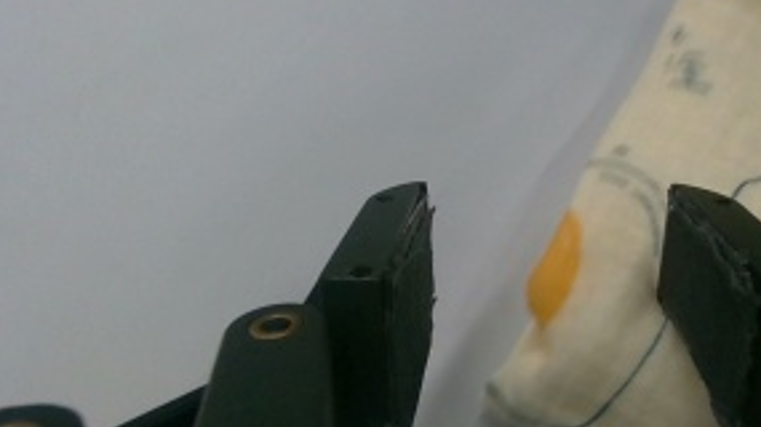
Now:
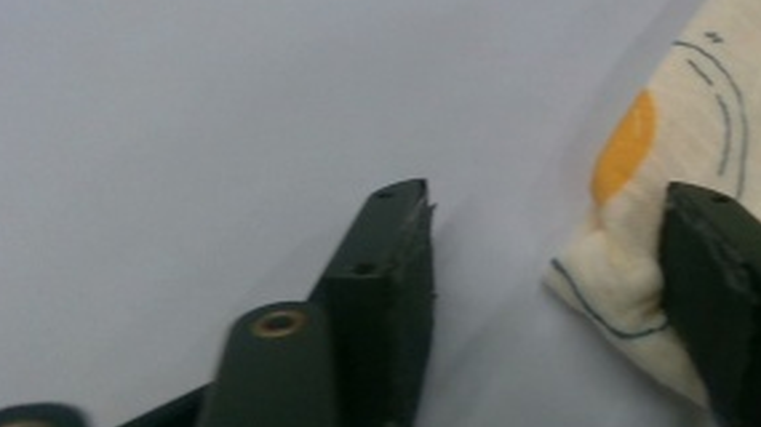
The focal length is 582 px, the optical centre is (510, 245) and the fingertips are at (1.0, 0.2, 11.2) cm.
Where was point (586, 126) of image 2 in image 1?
[512, 257]
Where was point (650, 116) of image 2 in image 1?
[576, 230]
